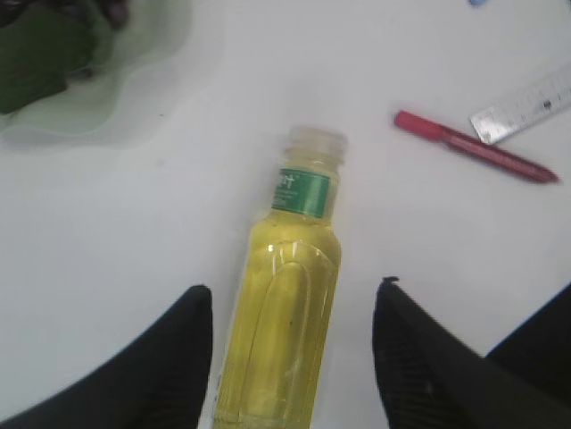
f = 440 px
The gap from the gripper tips to the bottle is around 15.1cm.
